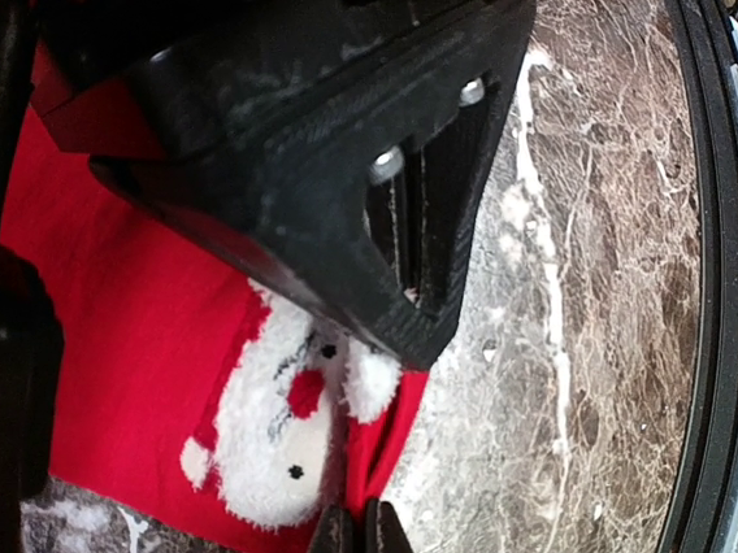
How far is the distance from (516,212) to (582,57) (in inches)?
3.34

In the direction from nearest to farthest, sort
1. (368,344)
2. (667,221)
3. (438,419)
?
1. (368,344)
2. (438,419)
3. (667,221)

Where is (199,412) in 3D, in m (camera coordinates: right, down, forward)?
(-0.038, 0.031, 0.093)

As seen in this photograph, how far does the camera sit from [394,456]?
9.6 cm

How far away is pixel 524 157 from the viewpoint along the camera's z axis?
134mm

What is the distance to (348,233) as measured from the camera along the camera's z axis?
5.1 cm

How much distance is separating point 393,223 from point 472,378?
0.06 m

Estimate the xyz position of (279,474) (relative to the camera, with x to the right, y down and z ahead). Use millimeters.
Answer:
(-20, 45, 93)

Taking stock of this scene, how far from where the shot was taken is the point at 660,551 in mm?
126

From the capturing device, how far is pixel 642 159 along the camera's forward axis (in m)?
0.15

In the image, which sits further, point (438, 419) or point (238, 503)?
point (438, 419)

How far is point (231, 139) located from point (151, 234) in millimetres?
74

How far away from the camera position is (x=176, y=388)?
0.09 m

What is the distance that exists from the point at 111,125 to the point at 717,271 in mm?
214

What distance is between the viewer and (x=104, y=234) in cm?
9.3

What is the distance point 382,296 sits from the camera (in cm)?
6.7

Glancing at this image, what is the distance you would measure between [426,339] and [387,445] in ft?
0.09

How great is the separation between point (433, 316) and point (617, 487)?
0.334 feet

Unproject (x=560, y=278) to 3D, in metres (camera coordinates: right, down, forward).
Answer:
(0.059, 0.000, 0.130)

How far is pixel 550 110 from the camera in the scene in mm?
141

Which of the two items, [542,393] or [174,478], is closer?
[174,478]

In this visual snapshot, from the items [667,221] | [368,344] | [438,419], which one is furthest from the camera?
[667,221]
